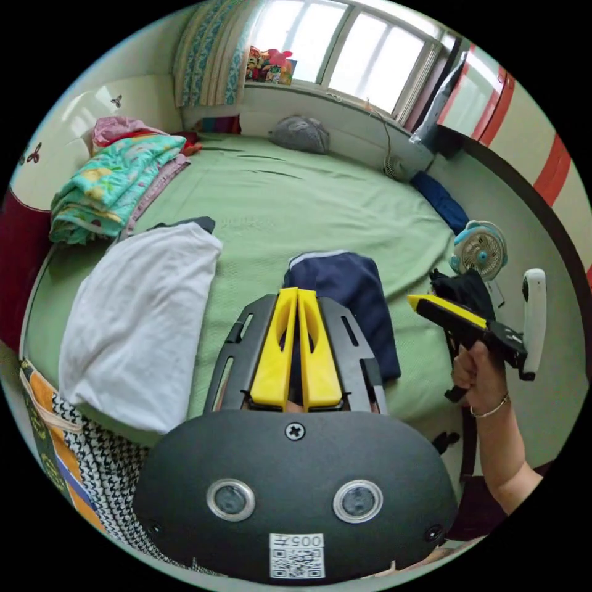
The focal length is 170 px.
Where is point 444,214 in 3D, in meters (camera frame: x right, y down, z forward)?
(1.185, -0.692, 1.011)

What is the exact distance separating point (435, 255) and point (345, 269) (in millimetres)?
515

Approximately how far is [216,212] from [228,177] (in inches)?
10.91

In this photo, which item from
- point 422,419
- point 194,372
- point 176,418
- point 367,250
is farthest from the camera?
point 367,250

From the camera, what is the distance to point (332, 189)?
69.2 centimetres

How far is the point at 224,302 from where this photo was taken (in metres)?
0.32

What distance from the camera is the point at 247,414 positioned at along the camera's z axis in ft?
0.17

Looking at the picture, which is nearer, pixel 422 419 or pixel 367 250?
pixel 422 419

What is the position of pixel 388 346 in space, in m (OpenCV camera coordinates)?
(0.193, 0.102, 0.336)

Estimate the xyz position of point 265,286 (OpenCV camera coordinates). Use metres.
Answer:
(-0.071, -0.028, 0.356)

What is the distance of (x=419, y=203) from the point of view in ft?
3.15

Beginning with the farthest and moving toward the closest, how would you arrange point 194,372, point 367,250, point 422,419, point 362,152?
point 362,152 → point 367,250 → point 422,419 → point 194,372

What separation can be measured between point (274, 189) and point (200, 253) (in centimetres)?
43.6

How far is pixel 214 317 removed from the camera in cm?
30.2

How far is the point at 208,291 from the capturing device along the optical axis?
11.67 inches

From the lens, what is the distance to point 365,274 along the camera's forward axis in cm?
37.5

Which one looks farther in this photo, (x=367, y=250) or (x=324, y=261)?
(x=367, y=250)

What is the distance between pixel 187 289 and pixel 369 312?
0.36 metres

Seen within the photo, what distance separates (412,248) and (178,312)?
0.78 meters

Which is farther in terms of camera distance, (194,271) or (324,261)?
(324,261)

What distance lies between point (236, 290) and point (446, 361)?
23.69 inches

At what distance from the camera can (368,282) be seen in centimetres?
37.0

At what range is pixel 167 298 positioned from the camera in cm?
24.6
